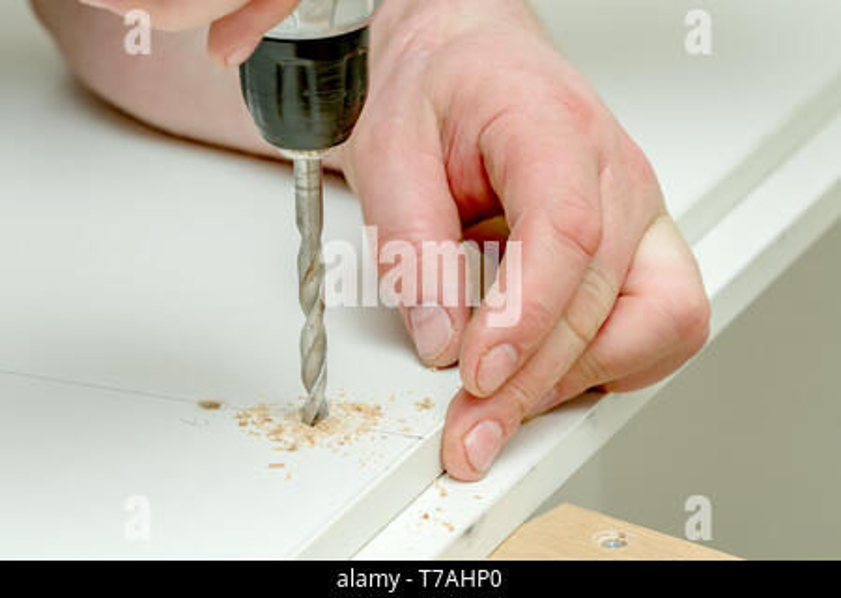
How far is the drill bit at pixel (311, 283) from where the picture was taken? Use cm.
It's 75 centimetres away.

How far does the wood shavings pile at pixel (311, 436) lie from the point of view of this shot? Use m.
Somewhere near 0.76 metres.

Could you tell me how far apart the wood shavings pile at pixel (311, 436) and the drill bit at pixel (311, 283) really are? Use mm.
That's roughly 51 millimetres.

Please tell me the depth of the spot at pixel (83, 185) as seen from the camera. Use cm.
Depth: 92 centimetres.

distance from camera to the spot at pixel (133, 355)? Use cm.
Maybe 79 centimetres.

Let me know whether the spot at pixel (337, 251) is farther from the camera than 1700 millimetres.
no

